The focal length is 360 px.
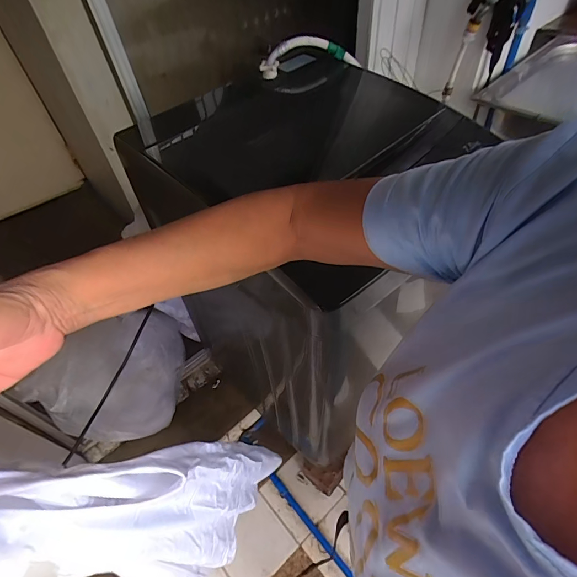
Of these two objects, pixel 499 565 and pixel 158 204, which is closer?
pixel 499 565

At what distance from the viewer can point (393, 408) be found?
246 mm

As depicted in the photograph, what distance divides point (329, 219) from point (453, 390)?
186mm

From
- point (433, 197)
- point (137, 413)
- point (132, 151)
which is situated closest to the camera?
point (433, 197)

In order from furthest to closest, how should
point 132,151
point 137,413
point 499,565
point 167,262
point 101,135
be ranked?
point 101,135 > point 137,413 > point 132,151 > point 167,262 > point 499,565

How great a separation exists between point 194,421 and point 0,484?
1.100 meters

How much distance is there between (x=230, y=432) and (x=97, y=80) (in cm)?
128.5

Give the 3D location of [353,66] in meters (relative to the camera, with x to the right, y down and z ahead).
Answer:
(0.145, -0.498, 0.817)

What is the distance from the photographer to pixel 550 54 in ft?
4.285

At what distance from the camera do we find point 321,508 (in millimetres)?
1131

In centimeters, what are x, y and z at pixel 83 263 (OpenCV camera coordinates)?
(-14.7, -1.8, 26.1)

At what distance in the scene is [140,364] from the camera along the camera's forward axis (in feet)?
3.647

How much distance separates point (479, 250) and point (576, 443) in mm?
107

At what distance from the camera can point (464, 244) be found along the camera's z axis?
22.0 cm

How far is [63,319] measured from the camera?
26.1 cm

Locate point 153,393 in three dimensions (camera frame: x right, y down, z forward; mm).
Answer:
(-408, 318, 1100)

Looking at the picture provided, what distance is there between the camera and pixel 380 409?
0.866ft

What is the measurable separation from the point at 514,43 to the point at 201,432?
1662 millimetres

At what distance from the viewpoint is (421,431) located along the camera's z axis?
0.220 metres

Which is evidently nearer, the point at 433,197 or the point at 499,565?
the point at 499,565

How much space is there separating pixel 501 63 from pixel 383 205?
4.143 ft

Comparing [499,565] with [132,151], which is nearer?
[499,565]

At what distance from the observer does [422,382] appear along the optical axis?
0.230m
